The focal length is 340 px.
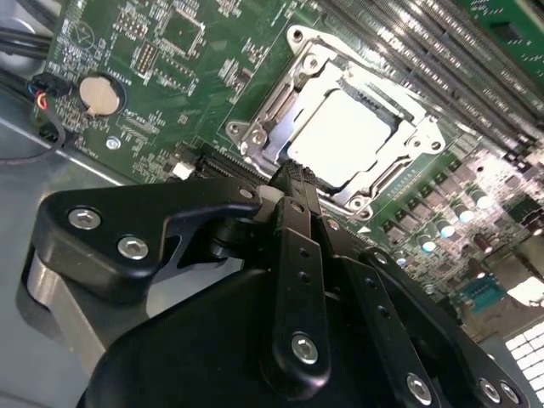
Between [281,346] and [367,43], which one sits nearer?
[281,346]

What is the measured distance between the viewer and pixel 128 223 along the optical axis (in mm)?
76

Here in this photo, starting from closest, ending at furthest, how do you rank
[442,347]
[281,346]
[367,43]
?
[281,346]
[442,347]
[367,43]

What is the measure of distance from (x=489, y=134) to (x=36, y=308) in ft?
0.665

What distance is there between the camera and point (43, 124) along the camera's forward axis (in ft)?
0.587

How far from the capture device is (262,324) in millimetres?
70

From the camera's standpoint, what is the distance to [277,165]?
0.610ft

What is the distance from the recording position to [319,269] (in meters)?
0.089

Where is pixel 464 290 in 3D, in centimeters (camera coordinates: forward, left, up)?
(23.8, -13.8, -6.3)

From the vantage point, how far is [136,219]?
0.078 m

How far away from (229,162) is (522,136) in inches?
6.09

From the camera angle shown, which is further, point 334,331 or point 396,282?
point 396,282

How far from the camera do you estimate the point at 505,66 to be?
0.157 m

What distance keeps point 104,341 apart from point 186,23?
0.144m

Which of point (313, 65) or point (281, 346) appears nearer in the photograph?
point (281, 346)

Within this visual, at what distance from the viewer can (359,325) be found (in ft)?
0.259

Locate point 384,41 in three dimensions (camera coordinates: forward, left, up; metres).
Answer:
(0.154, -0.053, 0.074)

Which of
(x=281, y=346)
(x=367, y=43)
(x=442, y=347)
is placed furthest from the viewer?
(x=367, y=43)

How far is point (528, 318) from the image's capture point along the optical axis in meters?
0.207

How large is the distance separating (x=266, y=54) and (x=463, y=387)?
0.487 ft

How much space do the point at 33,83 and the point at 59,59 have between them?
0.019 meters

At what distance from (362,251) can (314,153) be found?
74 mm

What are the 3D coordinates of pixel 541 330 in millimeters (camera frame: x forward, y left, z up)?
(198, -161, -76)
